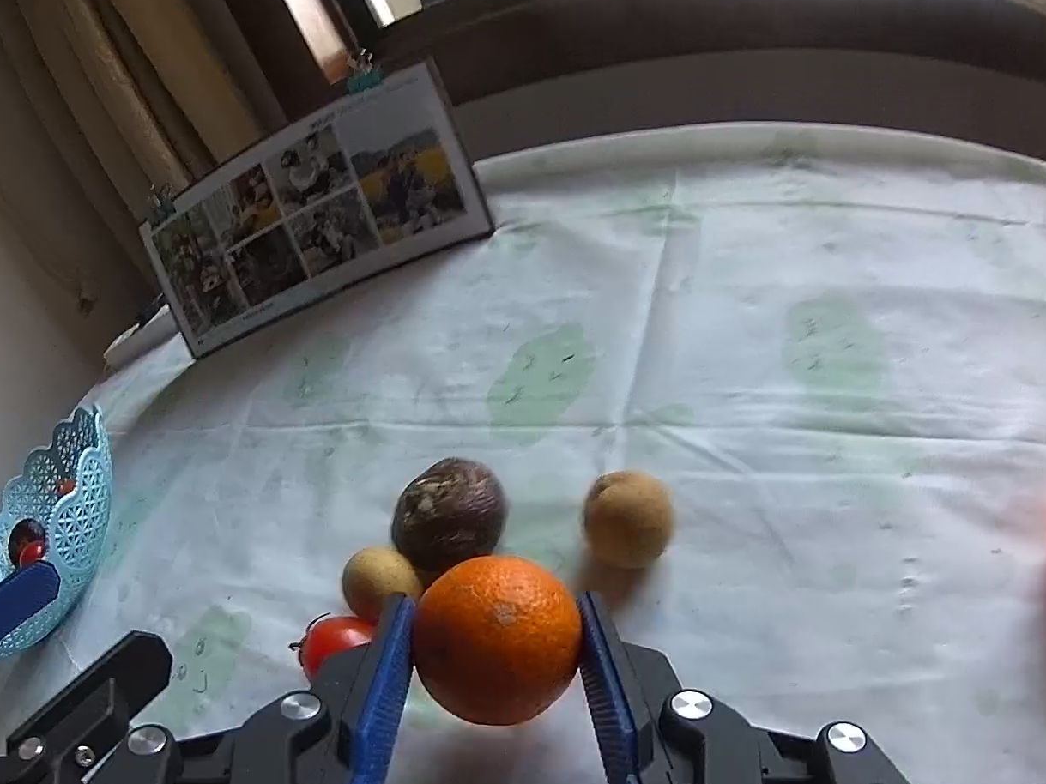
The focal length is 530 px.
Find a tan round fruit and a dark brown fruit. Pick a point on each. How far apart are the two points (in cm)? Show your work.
Tan round fruit: at (626, 518), depth ≈ 13.8 cm
Dark brown fruit: at (450, 514), depth ≈ 16.0 cm
Difference across the image ≈ 4.9 cm
Depth difference = 16.0 - 13.8 = 2.2 cm
Total distance = √(difference across the image² + depth difference²) = √(4.9² + 2.2²) = 5.4 cm
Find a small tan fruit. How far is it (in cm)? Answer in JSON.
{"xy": [378, 572], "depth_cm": 15.4}
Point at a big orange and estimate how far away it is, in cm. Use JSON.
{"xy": [498, 626], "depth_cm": 10.4}
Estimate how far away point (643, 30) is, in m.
0.457
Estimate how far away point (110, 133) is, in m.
0.589
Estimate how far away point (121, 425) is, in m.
0.407
